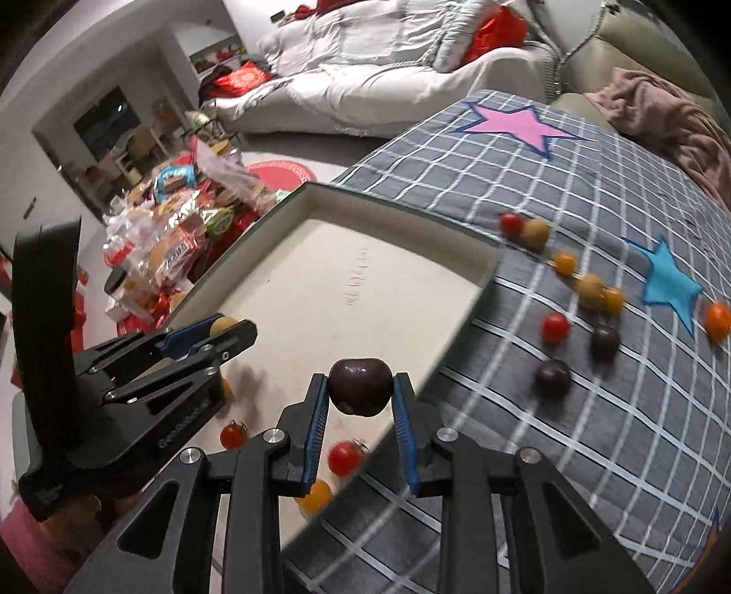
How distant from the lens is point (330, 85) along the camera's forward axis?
3.533ft

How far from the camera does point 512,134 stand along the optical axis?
0.309 metres

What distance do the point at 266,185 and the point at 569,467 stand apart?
0.764 metres

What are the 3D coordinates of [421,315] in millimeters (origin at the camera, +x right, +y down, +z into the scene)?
(45, 2, 199)

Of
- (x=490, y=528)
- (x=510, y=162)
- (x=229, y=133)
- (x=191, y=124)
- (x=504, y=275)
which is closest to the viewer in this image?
(x=490, y=528)

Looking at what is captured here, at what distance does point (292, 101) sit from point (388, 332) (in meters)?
1.679

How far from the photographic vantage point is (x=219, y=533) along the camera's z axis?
13.5 centimetres

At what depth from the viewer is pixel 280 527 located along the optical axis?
141mm

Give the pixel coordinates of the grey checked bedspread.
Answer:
(594, 434)

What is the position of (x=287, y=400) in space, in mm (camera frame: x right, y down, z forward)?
(-50, 62, 188)

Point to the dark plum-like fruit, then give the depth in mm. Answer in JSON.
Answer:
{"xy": [360, 386], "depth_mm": 112}

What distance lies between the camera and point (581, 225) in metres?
0.195

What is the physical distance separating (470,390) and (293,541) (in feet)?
0.468

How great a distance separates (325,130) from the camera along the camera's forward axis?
52.46 inches

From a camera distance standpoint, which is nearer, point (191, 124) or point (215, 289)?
point (215, 289)

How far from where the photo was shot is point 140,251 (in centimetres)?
49.5

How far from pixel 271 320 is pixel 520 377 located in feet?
0.642

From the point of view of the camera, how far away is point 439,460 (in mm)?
68

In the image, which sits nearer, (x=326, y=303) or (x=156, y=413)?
(x=156, y=413)
